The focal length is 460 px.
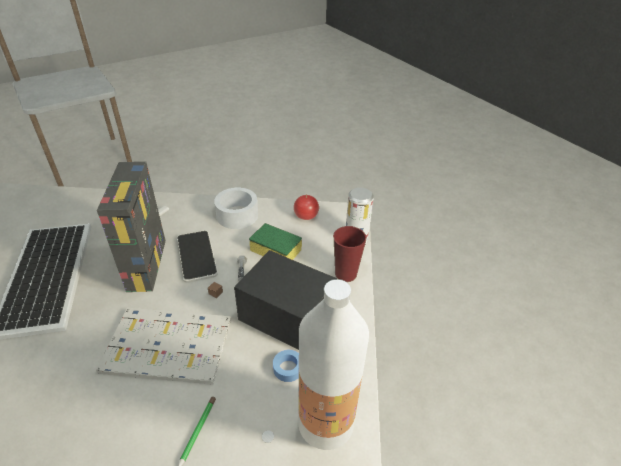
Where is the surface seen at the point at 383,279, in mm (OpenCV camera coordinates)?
(323, 206, 2041)

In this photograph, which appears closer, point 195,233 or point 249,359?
point 249,359

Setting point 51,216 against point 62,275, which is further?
point 51,216

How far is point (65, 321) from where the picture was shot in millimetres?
854

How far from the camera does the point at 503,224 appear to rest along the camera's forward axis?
7.710 feet

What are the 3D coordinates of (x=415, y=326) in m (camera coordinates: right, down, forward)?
(0.421, 0.375, 1.849)

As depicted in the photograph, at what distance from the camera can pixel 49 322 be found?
0.850 meters

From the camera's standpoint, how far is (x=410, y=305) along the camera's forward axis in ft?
6.337

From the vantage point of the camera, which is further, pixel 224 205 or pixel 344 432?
pixel 224 205

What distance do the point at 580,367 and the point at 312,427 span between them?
1474 millimetres

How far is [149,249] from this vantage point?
913 mm

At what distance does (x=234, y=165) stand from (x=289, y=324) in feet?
6.679

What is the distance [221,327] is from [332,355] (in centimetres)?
36.4

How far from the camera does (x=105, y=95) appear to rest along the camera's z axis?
235.7cm

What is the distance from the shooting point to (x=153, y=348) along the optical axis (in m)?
0.815

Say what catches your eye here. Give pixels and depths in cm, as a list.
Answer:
- bottle [330, 368]: 55.5 cm
- pen [196, 431]: 70.6 cm
- box [133, 226]: 81.8 cm

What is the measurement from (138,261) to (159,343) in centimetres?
16.2

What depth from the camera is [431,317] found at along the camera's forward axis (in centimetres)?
188.5
